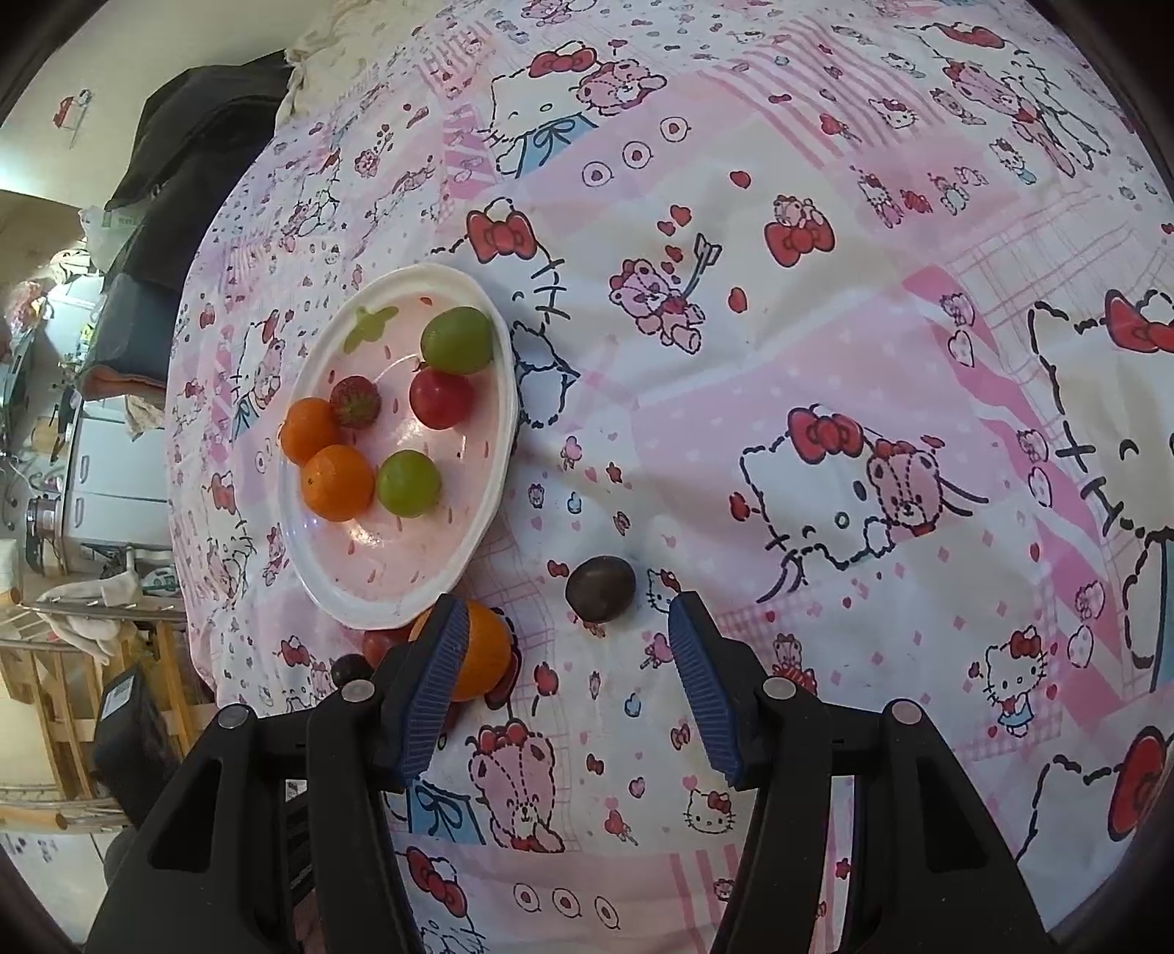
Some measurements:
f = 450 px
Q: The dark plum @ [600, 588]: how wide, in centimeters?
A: Somewhere near 2.6cm.
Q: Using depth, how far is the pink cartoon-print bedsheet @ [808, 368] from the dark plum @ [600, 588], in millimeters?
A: About 104mm.
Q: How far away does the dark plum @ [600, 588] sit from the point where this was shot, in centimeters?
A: Roughly 15.5cm from the viewpoint.
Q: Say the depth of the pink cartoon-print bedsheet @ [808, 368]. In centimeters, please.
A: It's roughly 13.1cm from the lens.
